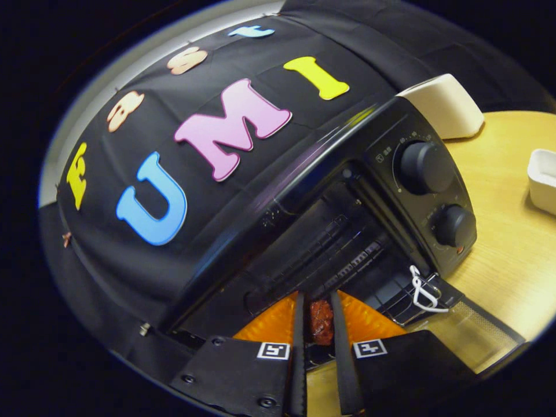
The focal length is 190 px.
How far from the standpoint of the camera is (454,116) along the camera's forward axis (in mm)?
202

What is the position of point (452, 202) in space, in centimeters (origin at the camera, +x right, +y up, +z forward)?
(12.2, 0.6, 9.3)

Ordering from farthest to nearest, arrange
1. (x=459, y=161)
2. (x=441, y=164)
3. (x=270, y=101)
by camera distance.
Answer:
(x=270, y=101) > (x=459, y=161) > (x=441, y=164)

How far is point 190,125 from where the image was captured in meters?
0.590

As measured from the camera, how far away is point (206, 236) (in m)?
0.636

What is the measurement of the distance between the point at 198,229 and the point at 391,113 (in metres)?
0.669

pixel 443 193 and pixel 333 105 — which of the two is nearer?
pixel 443 193

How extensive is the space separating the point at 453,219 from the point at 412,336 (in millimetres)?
93

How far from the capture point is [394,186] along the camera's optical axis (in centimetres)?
8.9

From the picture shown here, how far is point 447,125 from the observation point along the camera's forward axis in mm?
240

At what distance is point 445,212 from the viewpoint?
94 millimetres

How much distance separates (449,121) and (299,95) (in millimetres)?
536

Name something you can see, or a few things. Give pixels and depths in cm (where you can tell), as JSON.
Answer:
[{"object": "wooden table", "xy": [516, 255]}, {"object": "wire rack", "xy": [343, 260]}, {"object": "black toaster oven", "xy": [343, 174], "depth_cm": 8.8}]

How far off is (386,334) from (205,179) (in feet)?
2.178

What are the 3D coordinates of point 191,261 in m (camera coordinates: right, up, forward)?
(-0.330, -0.217, 0.634)

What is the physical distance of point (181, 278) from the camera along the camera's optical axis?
62.6 cm

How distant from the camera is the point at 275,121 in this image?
0.606 meters

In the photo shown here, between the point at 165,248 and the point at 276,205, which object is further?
the point at 165,248
